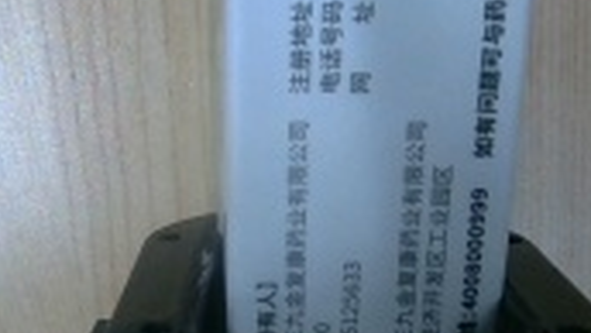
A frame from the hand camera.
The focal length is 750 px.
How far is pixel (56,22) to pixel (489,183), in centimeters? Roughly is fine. 11 centimeters.
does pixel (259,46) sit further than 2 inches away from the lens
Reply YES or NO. YES.
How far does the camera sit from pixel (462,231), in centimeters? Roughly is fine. 8 centimeters.
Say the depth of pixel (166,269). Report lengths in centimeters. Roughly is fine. 9 centimeters.
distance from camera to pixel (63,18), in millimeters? 156 millimeters.
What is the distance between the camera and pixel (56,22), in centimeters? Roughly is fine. 16 centimeters.
